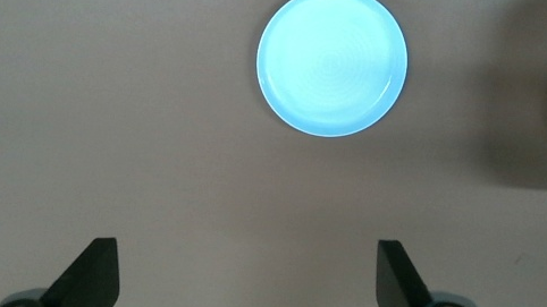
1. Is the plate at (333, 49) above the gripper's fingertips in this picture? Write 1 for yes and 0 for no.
1.
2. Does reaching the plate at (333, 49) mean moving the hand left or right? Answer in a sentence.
That's right.
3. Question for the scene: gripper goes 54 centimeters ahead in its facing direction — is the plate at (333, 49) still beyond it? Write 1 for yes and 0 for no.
0
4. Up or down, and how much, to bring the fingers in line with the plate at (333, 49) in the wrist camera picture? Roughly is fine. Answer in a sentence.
Move 9 centimeters up.
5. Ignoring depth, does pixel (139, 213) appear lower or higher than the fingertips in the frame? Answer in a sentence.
In the frame, pixel (139, 213) appears higher than the fingertips.
